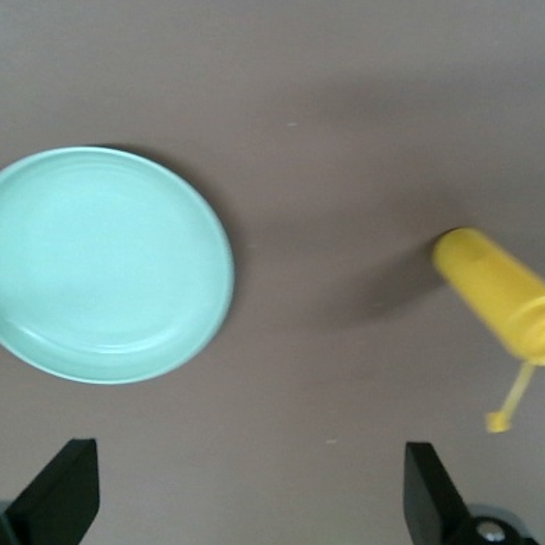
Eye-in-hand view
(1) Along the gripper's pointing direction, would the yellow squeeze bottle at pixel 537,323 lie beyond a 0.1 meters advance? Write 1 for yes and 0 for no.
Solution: 1
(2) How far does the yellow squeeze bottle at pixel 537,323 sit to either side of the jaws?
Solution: Right by 6.5 inches
